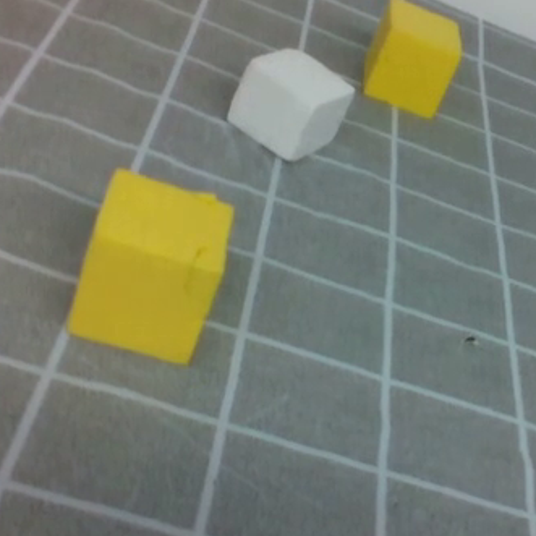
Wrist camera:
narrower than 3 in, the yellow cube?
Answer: yep
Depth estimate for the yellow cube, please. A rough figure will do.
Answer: 10 in
